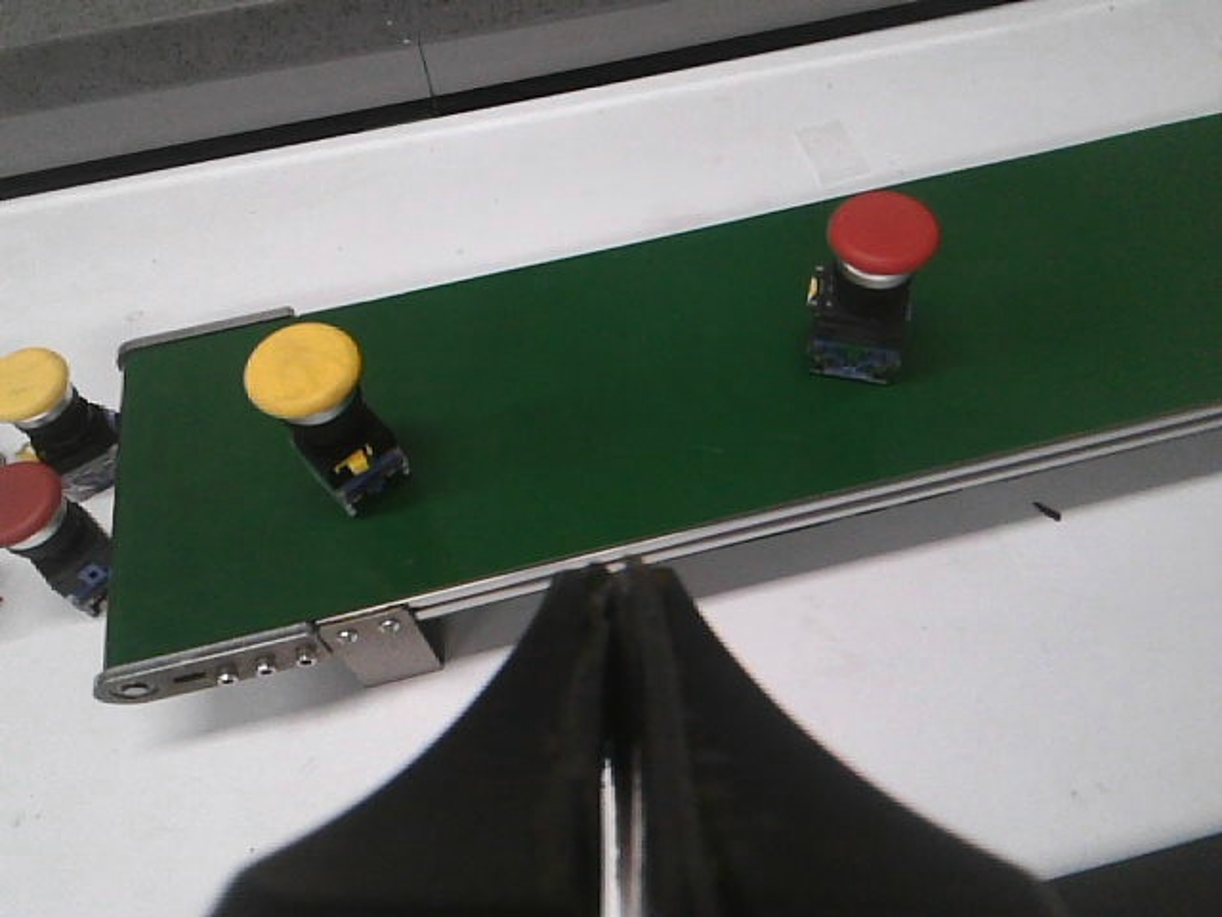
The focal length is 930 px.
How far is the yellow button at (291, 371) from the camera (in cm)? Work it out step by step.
Physical size ~ 3.7 cm
Endpoints: (245, 371), (359, 371)
Size in pixels = 359 - 245 = 114 px
Distance = focal length * physical size / size in pixels = 930 * 3.7 / 114 = 30.2 cm
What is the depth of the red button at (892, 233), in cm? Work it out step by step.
Physical size ~ 4.0 cm
Endpoints: (829, 233), (940, 233)
Size in pixels = 940 - 829 = 111 px
Distance = focal length * physical size / size in pixels = 930 * 4.0 / 111 = 33.5 cm
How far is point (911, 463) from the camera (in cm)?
36.1
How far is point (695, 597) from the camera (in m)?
0.413
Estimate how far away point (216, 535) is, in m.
0.362
